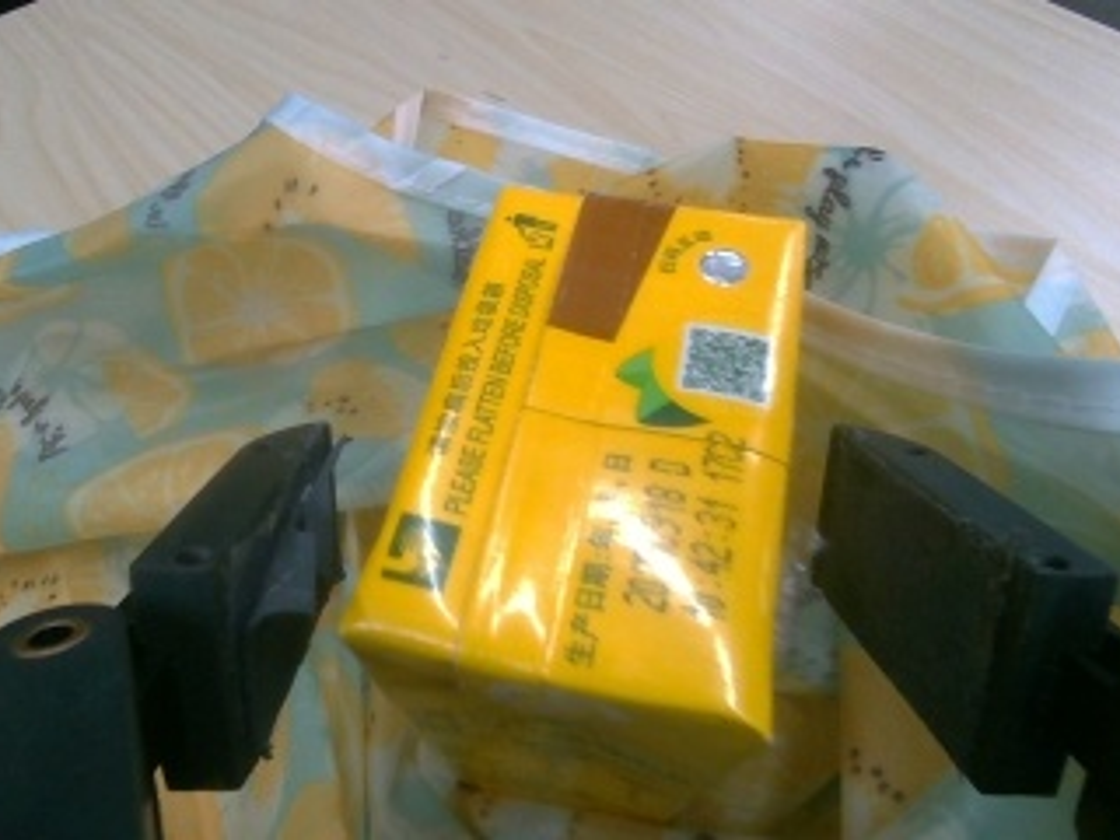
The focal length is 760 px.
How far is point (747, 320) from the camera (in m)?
0.087
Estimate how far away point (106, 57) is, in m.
0.311
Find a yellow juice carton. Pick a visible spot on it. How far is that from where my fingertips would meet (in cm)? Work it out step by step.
Where the fingertips would meet: pixel (566, 464), depth ≈ 11.2 cm
Yellow juice carton: pixel (603, 425), depth ≈ 8.2 cm
Forward = object depth - fingertip depth = 8.2 - 11.2 = -3.0 cm
Right of the fingertips ≈ 0.2 cm
Down from the fingertips ≈ -0.6 cm
Distance = √(forward² + right² + down²) = √((-3.0)² + 0.2² + (-0.6)²) = 3.1 cm
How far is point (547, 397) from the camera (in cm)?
8.4
